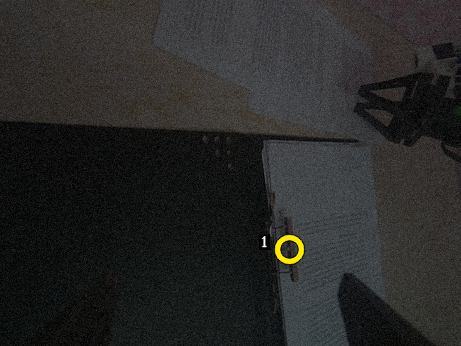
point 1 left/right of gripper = right
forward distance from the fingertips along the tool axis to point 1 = 13.4cm
